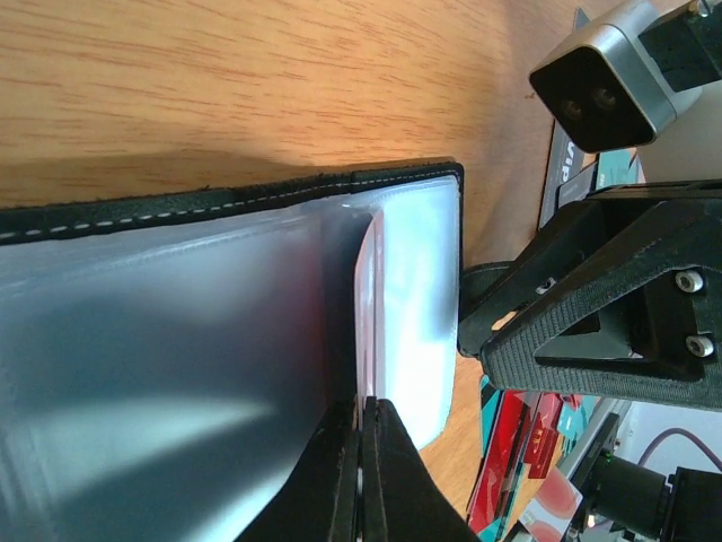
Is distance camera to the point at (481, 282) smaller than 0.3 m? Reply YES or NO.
YES
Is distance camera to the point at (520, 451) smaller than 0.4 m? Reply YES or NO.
YES
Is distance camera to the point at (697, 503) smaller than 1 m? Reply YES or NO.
YES
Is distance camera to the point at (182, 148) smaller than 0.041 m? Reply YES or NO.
NO
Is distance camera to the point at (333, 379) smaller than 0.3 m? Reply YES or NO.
YES
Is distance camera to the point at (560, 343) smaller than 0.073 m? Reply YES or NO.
NO
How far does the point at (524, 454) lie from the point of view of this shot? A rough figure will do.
0.28 m
